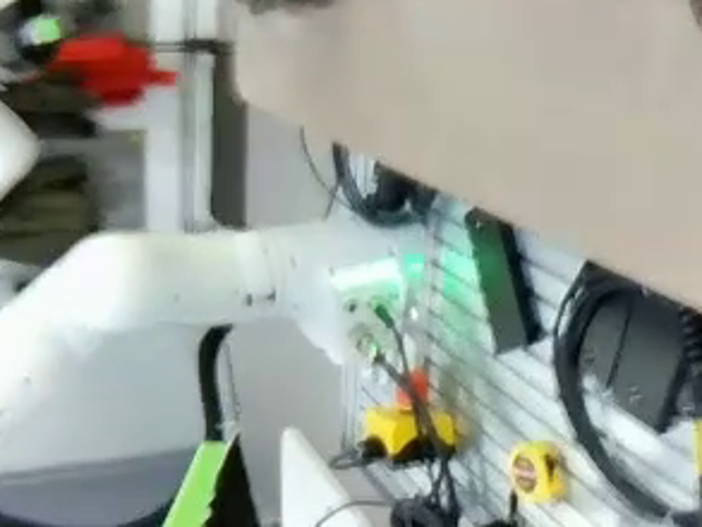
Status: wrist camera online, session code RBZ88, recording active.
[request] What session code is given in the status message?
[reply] The session code is RBZ88.
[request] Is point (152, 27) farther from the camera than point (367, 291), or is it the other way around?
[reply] point (152, 27)
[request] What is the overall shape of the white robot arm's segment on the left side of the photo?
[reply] Rounded and roughly tubular
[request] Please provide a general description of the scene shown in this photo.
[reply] A white robot arm with a glowing green light at its base is mounted beside a grooved metallic surface. Several dark cables, a yellow box with a red button, a yellow tape measure and some black equipment rest on that surface. A large beige surface fills the upper right, and a blurred red object is visible in the background.
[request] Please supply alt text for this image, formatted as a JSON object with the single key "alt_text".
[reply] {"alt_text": "A white robot arm with a green-lit base beside a grooved metal surface holding cables and yellow and black equipment."}
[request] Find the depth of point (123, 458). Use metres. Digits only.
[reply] 4.66
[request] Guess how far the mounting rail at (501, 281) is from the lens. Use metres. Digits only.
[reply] 0.81
